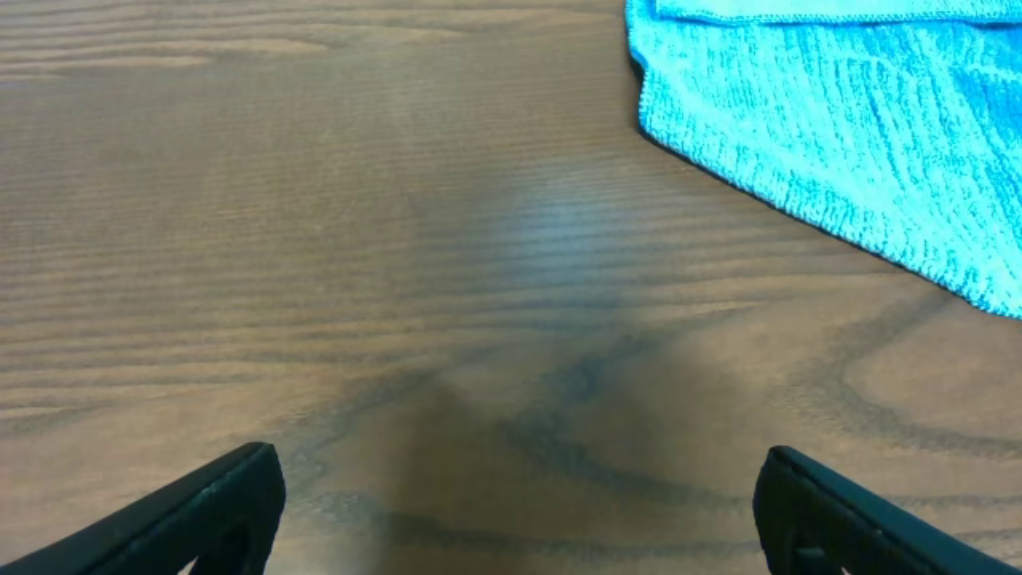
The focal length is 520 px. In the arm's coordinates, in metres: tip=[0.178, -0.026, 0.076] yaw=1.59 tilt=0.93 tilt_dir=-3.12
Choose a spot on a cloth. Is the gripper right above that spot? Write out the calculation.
Cloth: pixel (853, 118)
Going straight down, the gripper lands at: (509, 509)
Offset right in the picture ≈ 0.166 m
Offset up in the picture ≈ 0.179 m
Picture right, in the arm's axes = (cos(yaw), sin(yaw)) = (cos(1.59), sin(1.59)) = (-0.019, 1.000)
Picture up, in the arm's axes = (-sin(yaw), cos(yaw)) = (-1.000, -0.019)
Move = offset right × picture right + offset up × picture up = 0.166 × (-0.019, 1.000) + 0.179 × (-1.000, -0.019) = (-0.182, 0.163) m
New position = tip + move = (0.178, -0.026) + (-0.182, 0.163) = (-0.004, 0.137) m
Distance to move = √((-0.182)² + 0.163²) = 0.244 m
Lined up (within 0.02 m)? 0.244 ≥ 0.02, so no
